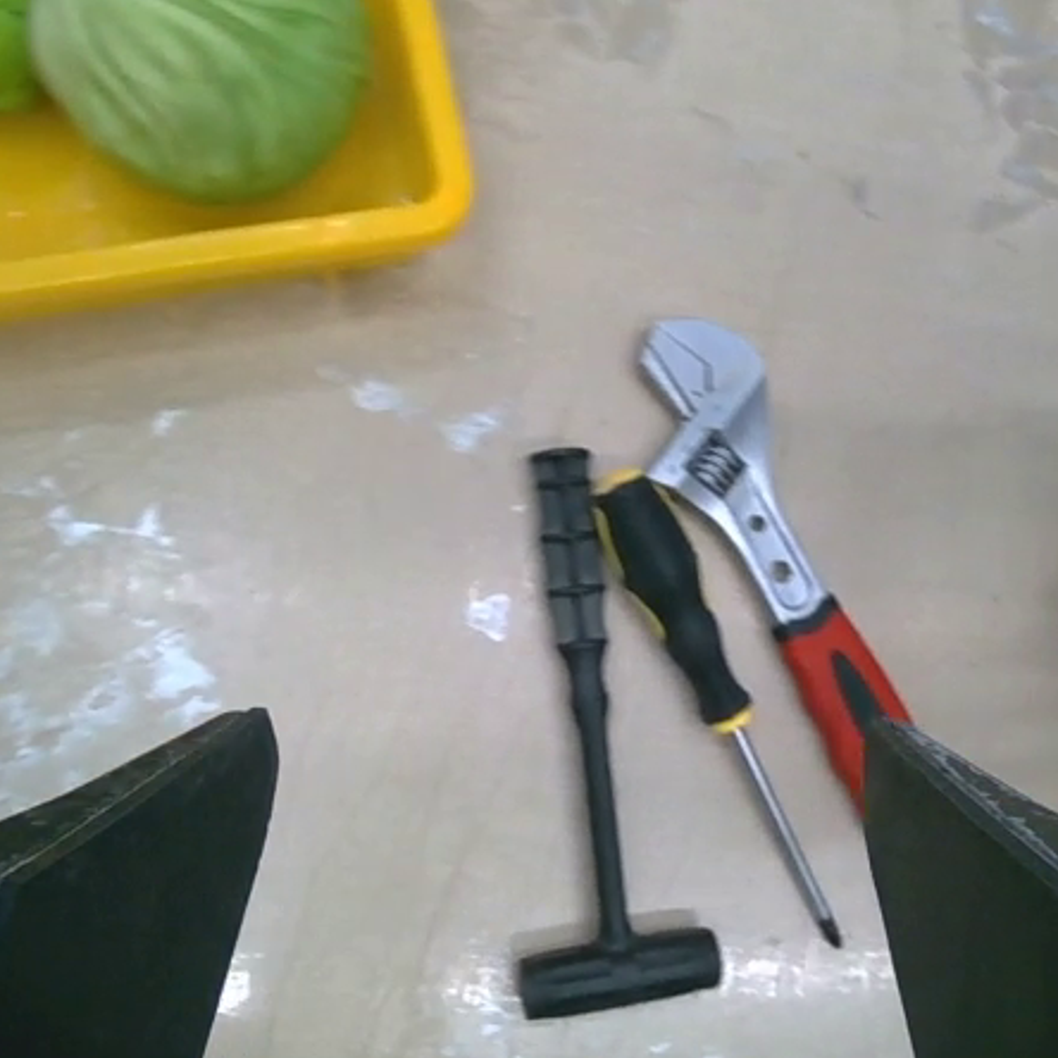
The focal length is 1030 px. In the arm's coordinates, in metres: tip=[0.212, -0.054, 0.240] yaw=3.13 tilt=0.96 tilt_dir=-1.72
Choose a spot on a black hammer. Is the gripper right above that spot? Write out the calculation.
Black hammer: pixel (594, 727)
Spot straight below the gripper: (468, 699)
Error right in the image: about 0.044 m
Error up in the image: about -0.009 m
Image right, in the arm's axes = (cos(yaw), sin(yaw)) = (cos(3.13), sin(3.13)) = (-1.000, 0.012)
Image up, in the arm's axes = (-sin(yaw), cos(yaw)) = (-0.012, -1.000)
Move = error right * image right + error up * image up = 0.044 * (-1.000, 0.012) + (-0.009) * (-0.012, -1.000) = (-0.044, 0.010) m
Goal = tip + move = (0.212, -0.054) + (-0.044, 0.010) = (0.168, -0.044) m
Distance to move = sqrt((-0.044)^2 + 0.010^2) = 0.045 m
Lined up (within 0.02 m)? 0.045 >= 0.02, so no
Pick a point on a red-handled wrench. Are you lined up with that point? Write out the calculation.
Red-handled wrench: pixel (775, 561)
Spot straight below the gripper: (468, 699)
Error right in the image: about 0.115 m
Error up in the image: about 0.054 m
Image right, in the arm's axes = (cos(yaw), sin(yaw)) = (cos(3.13), sin(3.13)) = (-1.000, 0.012)
Image up, in the arm's axes = (-sin(yaw), cos(yaw)) = (-0.012, -1.000)
Move = error right * image right + error up * image up = 0.115 * (-1.000, 0.012) + 0.054 * (-0.012, -1.000) = (-0.116, -0.053) m
Goal = tip + move = (0.212, -0.054) + (-0.116, -0.053) = (0.096, -0.107) m
Distance to move = sqrt((-0.116)^2 + (-0.053)^2) = 0.128 m
Lined up (within 0.02 m)? 0.128 >= 0.02, so no
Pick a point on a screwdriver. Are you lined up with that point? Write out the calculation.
Screwdriver: pixel (689, 632)
Spot straight below the gripper: (468, 699)
Error right in the image: about 0.078 m
Error up in the image: about 0.026 m
Image right, in the arm's axes = (cos(yaw), sin(yaw)) = (cos(3.13), sin(3.13)) = (-1.000, 0.012)
Image up, in the arm's axes = (-sin(yaw), cos(yaw)) = (-0.012, -1.000)
Move = error right * image right + error up * image up = 0.078 * (-1.000, 0.012) + 0.026 * (-0.012, -1.000) = (-0.078, -0.025) m
Goal = tip + move = (0.212, -0.054) + (-0.078, -0.025) = (0.134, -0.079) m
Distance to move = sqrt((-0.078)^2 + (-0.025)^2) = 0.082 m
Lined up (within 0.02 m)? 0.082 >= 0.02, so no
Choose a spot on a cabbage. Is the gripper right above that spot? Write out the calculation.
Cabbage: pixel (201, 72)
Spot straight below the gripper: (468, 699)
Error right in the image: about -0.087 m
Error up in the image: about 0.181 m
Image right, in the arm's axes = (cos(yaw), sin(yaw)) = (cos(3.13), sin(3.13)) = (-1.000, 0.012)
Image up, in the arm's axes = (-sin(yaw), cos(yaw)) = (-0.012, -1.000)
Move = error right * image right + error up * image up = -0.087 * (-1.000, 0.012) + 0.181 * (-0.012, -1.000) = (0.085, -0.182) m
Goal = tip + move = (0.212, -0.054) + (0.085, -0.182) = (0.297, -0.236) m
Distance to move = sqrt(0.085^2 + (-0.182)^2) = 0.201 m
Lined up (within 0.02 m)? 0.201 >= 0.02, so no
